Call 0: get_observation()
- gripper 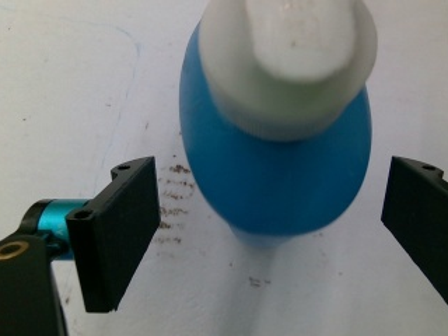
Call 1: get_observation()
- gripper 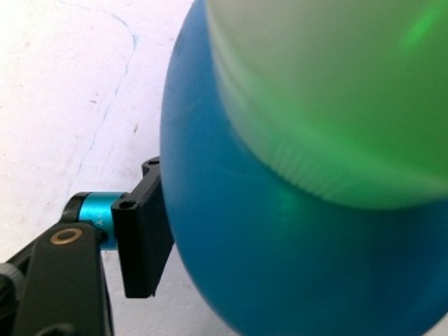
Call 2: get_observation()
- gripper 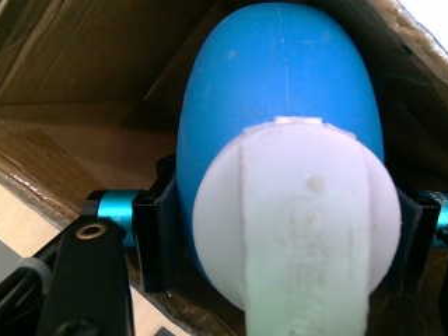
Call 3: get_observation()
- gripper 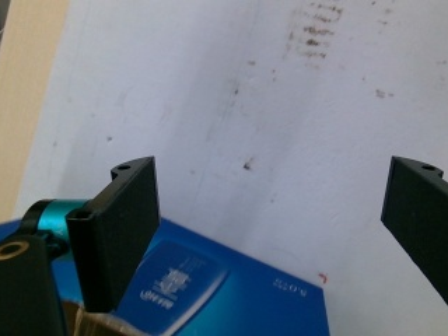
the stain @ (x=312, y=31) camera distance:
28.6 cm
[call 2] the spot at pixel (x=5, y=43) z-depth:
8.3 cm
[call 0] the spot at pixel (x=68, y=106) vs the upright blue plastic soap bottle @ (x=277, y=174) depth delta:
19.3 cm
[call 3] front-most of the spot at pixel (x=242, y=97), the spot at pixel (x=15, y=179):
the spot at pixel (x=242, y=97)
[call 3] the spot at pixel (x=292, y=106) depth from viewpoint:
29.6 cm
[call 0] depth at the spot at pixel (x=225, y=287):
22.4 cm
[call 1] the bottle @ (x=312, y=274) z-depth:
6.4 cm
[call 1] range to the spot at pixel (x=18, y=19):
25.1 cm
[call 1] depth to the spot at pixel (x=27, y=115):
22.9 cm
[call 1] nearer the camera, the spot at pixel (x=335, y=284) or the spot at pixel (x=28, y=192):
the spot at pixel (x=335, y=284)
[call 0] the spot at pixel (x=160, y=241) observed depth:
23.5 cm
